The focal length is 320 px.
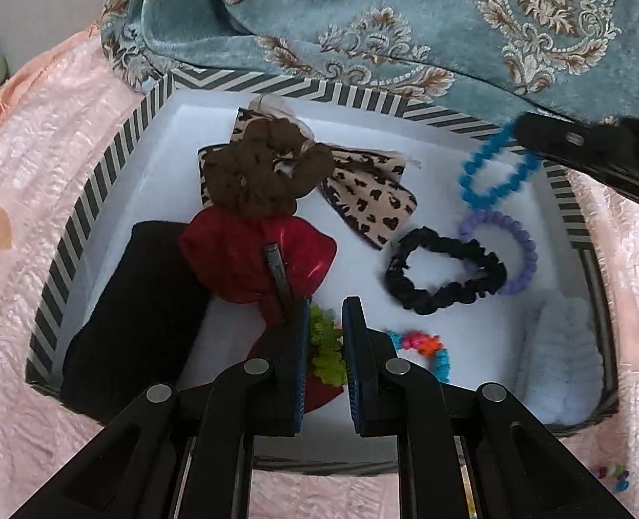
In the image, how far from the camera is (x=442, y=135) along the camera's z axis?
22.2 cm

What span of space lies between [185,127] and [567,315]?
285 mm

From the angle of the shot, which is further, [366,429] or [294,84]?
[294,84]

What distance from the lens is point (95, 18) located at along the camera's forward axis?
254 mm

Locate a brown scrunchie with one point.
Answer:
[256, 174]

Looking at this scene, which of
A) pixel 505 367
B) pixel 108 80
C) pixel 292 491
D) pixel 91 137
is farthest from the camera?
pixel 108 80

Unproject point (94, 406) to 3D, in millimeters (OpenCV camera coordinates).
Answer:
(-88, 60, 91)

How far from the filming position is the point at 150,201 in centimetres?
17.5

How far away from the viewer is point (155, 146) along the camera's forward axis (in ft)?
0.619

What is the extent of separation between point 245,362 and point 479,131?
0.236 meters

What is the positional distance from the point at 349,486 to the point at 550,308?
146 mm

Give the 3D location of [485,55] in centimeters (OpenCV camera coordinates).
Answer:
(16.7, -20.0, 23.5)

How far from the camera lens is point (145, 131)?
178mm

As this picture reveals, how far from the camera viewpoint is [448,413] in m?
0.069

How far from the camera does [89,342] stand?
0.095 meters

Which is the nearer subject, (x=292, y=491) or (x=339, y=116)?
(x=292, y=491)

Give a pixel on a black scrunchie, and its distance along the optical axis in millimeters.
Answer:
(446, 276), 179 millimeters

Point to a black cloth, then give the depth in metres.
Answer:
(138, 307), 0.110 metres

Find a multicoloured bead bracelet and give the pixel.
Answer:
(425, 348)

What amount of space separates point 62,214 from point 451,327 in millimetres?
244

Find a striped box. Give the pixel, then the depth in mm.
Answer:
(71, 256), 127 mm

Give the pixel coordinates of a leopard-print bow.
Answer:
[374, 205]

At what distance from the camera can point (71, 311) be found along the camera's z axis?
12.6cm
